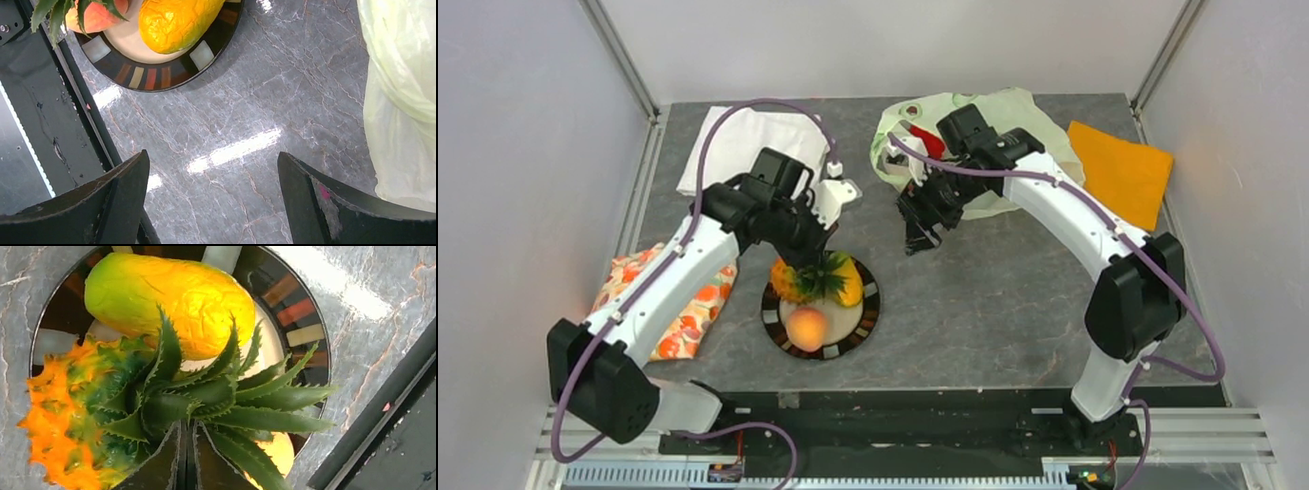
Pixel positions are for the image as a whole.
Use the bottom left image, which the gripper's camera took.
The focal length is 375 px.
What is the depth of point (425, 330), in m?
0.31
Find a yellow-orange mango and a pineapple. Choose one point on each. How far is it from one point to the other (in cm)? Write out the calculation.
Yellow-orange mango: pixel (168, 299), depth ≈ 21.7 cm
Pineapple: pixel (77, 432), depth ≈ 18.6 cm
Difference across the image ≈ 8.5 cm
Depth difference = 21.7 - 18.6 = 3.1 cm
Distance = √(difference across the image² + depth difference²) = √(8.5² + 3.1²) = 9.0 cm
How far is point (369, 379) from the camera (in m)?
0.32
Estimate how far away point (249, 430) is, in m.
0.17
